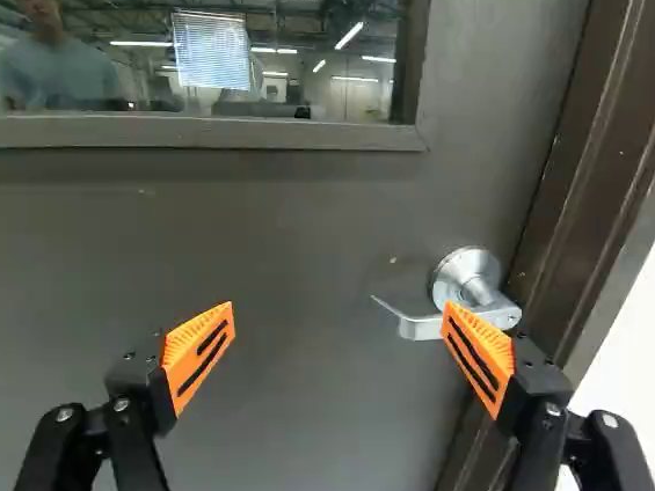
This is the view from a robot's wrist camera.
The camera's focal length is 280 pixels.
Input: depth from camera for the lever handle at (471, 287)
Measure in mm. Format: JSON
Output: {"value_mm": 304}
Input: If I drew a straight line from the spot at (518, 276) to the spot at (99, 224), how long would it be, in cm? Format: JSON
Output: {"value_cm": 42.9}
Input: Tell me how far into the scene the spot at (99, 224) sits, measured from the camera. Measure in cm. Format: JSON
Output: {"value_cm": 23.1}
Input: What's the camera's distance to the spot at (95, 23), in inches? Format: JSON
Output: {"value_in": 8.0}
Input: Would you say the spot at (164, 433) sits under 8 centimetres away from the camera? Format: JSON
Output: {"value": false}
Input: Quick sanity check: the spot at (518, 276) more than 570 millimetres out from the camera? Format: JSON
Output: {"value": false}
